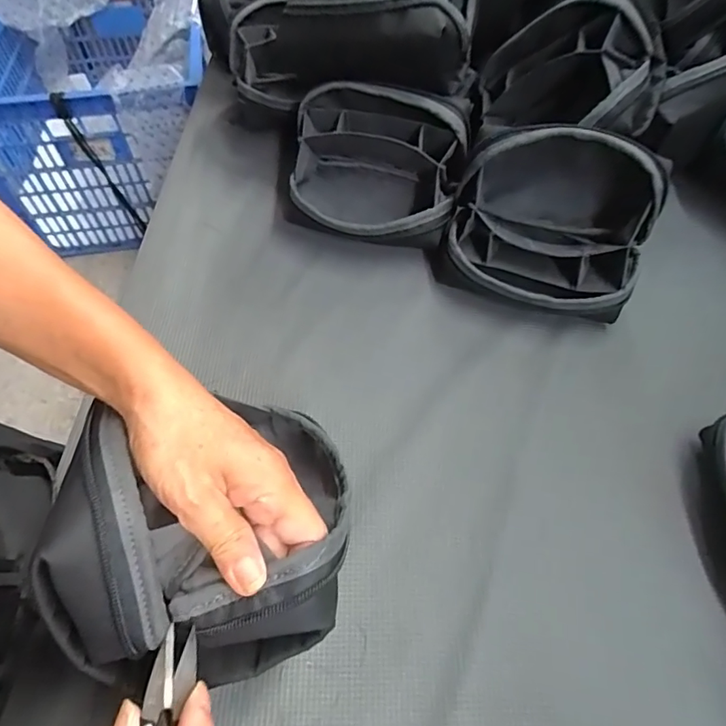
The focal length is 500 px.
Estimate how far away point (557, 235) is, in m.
0.37
